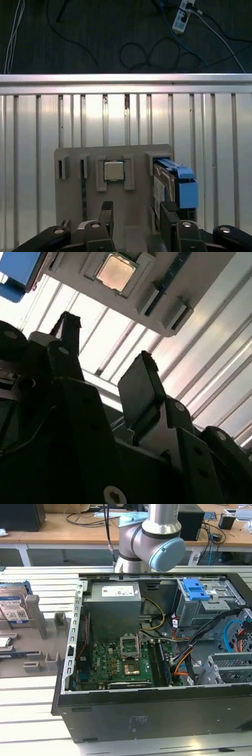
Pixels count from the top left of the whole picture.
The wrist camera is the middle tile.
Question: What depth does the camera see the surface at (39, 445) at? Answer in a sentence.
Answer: Its depth is about 7.8 centimetres.

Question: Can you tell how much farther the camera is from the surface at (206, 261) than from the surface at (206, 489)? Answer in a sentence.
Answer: My estimate is 25.2 centimetres.

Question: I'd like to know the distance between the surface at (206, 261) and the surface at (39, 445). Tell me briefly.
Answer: Around 31.7 centimetres.

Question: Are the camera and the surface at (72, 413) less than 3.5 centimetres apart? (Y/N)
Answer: N

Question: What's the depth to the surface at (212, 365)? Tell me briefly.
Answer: 42.2 centimetres or so.

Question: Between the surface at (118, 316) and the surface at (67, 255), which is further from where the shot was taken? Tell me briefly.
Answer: The surface at (118, 316).

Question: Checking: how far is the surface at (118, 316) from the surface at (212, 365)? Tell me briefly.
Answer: 14.4 centimetres

